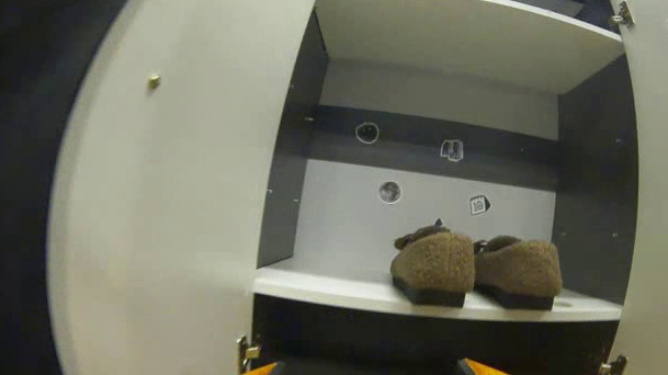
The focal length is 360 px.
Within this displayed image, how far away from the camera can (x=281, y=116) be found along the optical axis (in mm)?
397

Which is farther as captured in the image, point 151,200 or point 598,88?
point 598,88

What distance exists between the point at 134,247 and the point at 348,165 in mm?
460

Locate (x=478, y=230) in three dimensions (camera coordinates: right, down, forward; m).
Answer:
(0.252, 0.085, 0.571)

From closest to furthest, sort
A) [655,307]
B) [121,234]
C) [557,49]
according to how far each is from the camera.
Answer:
[121,234]
[655,307]
[557,49]

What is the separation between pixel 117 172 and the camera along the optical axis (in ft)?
0.48

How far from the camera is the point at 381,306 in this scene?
1.007 ft

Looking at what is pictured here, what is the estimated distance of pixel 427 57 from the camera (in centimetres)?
58.8

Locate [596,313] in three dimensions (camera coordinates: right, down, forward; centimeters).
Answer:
(30.0, 16.3, 29.8)

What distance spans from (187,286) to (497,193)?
528 millimetres

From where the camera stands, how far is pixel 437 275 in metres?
0.31

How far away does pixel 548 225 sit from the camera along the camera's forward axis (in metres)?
0.56

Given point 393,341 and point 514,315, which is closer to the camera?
point 514,315

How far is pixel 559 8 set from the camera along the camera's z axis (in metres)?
0.53

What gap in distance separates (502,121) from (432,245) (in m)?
0.39

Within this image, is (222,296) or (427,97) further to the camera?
(427,97)

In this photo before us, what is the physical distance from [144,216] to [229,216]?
0.402 ft

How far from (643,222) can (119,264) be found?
21.29 inches

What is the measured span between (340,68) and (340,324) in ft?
1.67

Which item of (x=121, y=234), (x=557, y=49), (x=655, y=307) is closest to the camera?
(x=121, y=234)

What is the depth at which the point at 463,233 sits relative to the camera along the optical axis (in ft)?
1.88

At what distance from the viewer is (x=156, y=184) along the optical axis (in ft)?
0.60

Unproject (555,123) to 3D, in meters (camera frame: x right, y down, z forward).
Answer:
(0.417, -0.150, 0.565)
